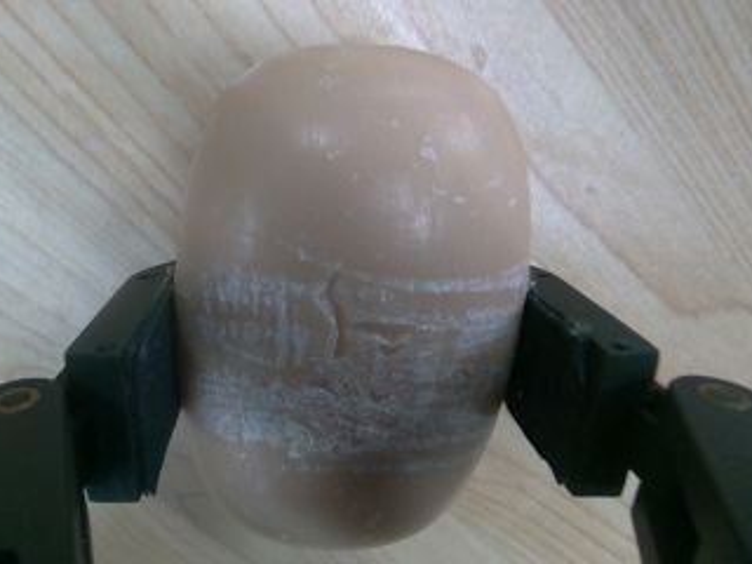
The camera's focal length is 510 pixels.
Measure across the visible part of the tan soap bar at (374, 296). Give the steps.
Real size ~ 5.4 cm
Endpoints: (177, 296), (525, 296)
Size in the image = 525 - 177 = 348 px
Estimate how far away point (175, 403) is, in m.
0.08
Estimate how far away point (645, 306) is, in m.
0.12
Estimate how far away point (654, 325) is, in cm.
11.6
